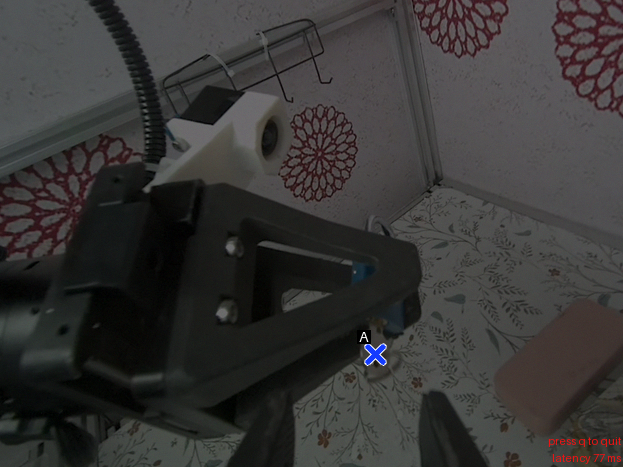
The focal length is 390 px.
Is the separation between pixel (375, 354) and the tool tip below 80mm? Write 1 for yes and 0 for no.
1
